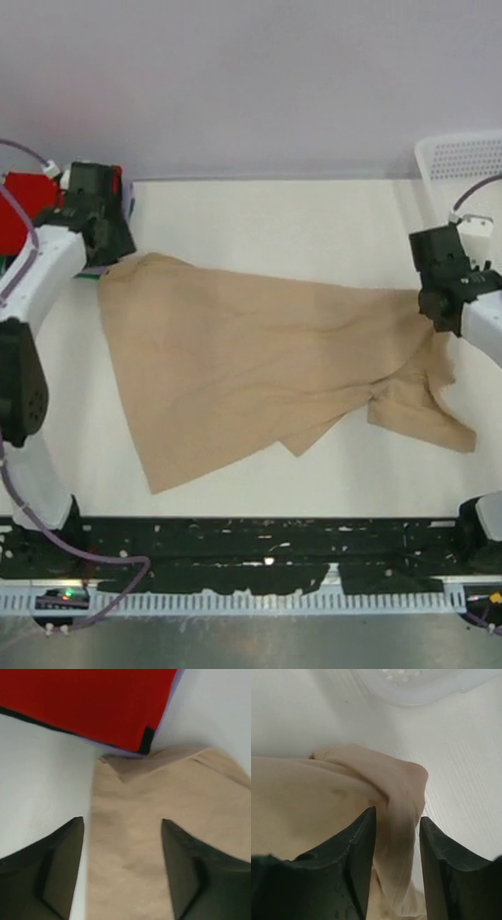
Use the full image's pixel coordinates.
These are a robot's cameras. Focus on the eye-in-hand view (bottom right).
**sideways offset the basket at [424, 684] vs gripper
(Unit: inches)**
1.2 in right, approximately.

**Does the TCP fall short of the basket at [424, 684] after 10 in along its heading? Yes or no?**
No.

